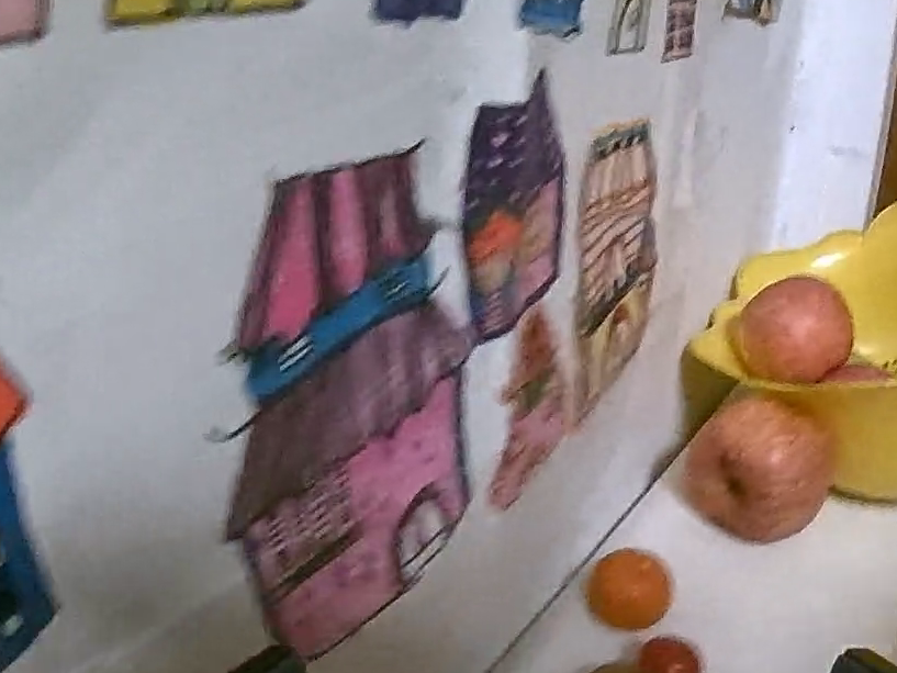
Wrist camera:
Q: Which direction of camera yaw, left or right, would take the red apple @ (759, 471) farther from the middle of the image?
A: left
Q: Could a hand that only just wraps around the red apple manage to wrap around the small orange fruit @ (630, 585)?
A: yes
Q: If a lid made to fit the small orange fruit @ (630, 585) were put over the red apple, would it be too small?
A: yes
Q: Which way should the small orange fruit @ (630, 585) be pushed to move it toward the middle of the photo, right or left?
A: left
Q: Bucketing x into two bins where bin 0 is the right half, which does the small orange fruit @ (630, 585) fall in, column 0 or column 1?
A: column 0
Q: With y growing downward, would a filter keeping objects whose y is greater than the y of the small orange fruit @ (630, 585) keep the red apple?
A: no
